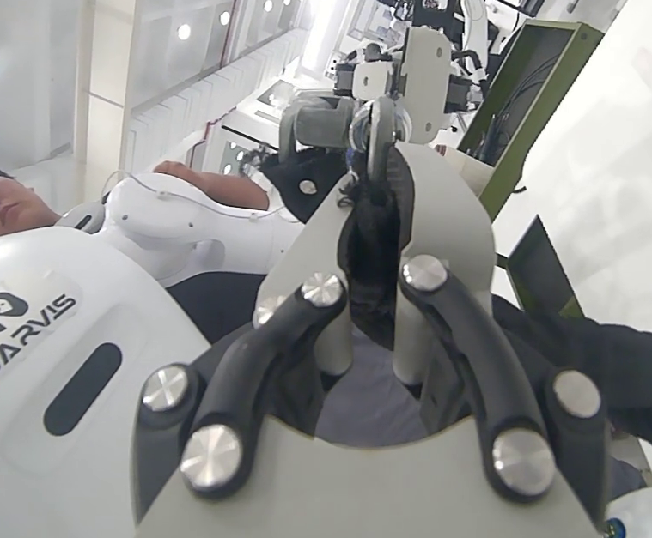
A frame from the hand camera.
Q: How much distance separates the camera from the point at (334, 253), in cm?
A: Approximately 10.1 centimetres.
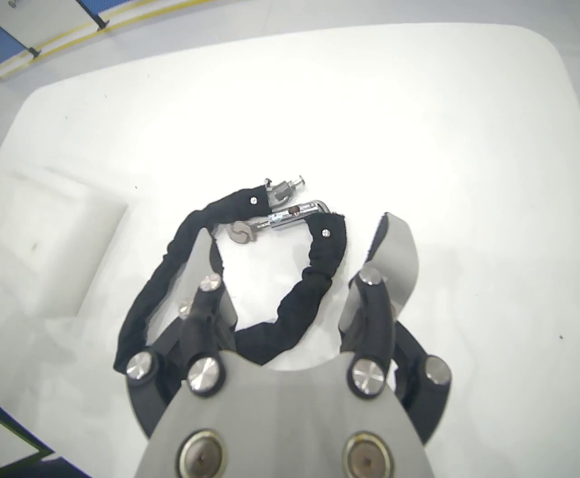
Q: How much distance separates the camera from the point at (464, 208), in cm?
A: Approximately 18.7 centimetres.
